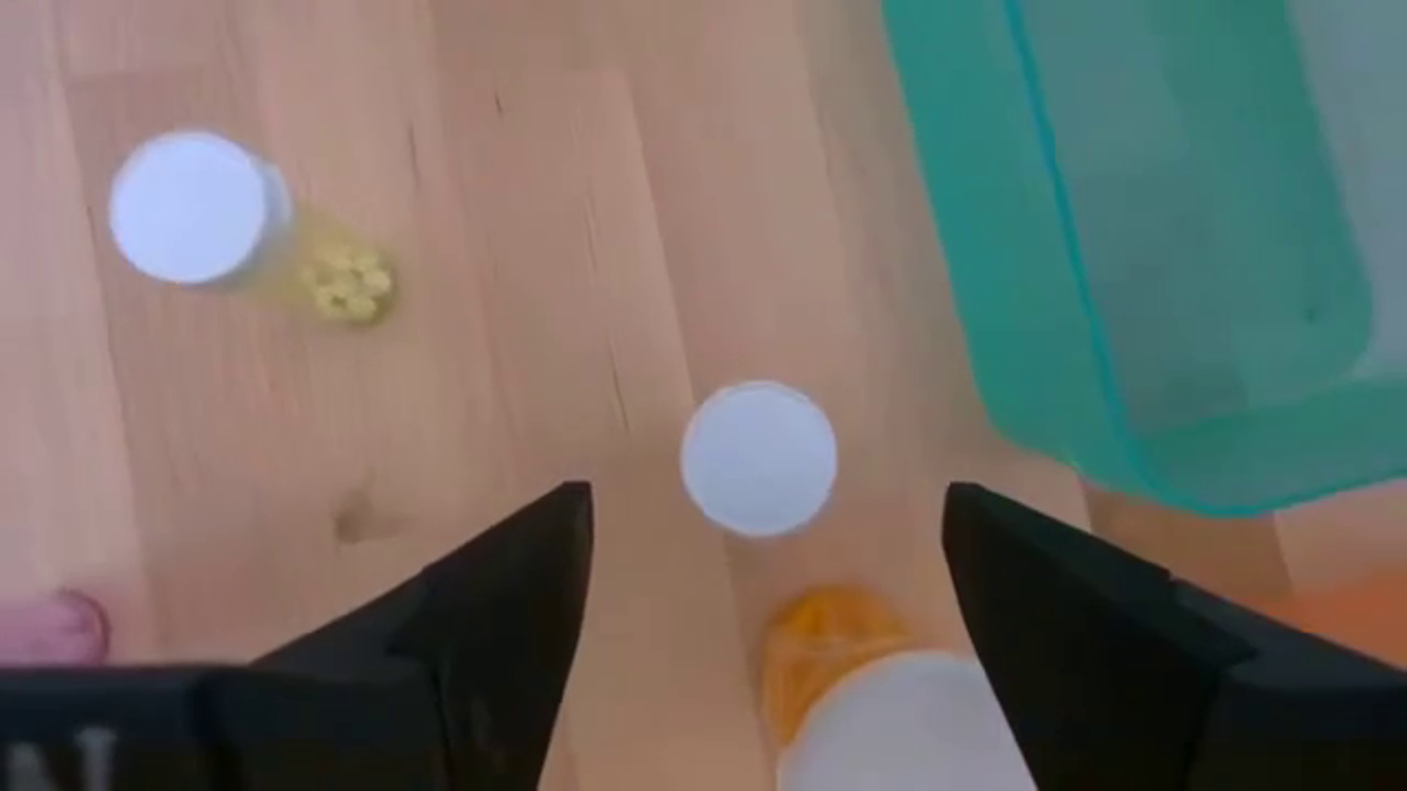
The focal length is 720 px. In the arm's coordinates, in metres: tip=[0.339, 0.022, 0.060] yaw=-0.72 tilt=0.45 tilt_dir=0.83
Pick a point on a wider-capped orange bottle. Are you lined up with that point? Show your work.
Wider-capped orange bottle: at (882, 702)
Spot straight below the gripper: (762, 515)
Gap right in the image ≈ 0.017 m
Gap up in the image ≈ -0.027 m
Image right, in the arm's axes = (cos(yaw), sin(yaw)) = (cos(-0.72), sin(-0.72)) = (0.752, -0.659)
Image up, in the arm's axes = (-sin(yaw), cos(yaw)) = (0.659, 0.752)
Move = gap right * image right + gap up * image up = 0.017 * (0.752, -0.659) + (-0.027) * (0.659, 0.752) = (-0.005, -0.032) m
New position = tip + move = (0.339, 0.022) + (-0.005, -0.032) = (0.334, -0.010) m
Distance to move = sqrt((-0.005)^2 + (-0.032)^2) = 0.032 m
Lined up (within 0.02 m)? 0.032 >= 0.02, so no
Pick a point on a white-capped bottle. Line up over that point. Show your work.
White-capped bottle: at (757, 458)
Spot straight below the gripper: (762, 515)
Gap right in the image ≈ -0.001 m
Gap up in the image ≈ 0.010 m
Image right, in the arm's axes = (cos(yaw), sin(yaw)) = (cos(-0.72), sin(-0.72)) = (0.752, -0.659)
Image up, in the arm's axes = (-sin(yaw), cos(yaw)) = (0.659, 0.752)
Move = gap right * image right + gap up * image up = -0.001 * (0.752, -0.659) + 0.010 * (0.659, 0.752) = (0.006, 0.008) m
New position = tip + move = (0.339, 0.022) + (0.006, 0.008) = (0.345, 0.030) m
Distance to move = sqrt(0.006^2 + 0.008^2) = 0.010 m
Already lined up (within 0.02 m)? 0.010 < 0.02, so yes
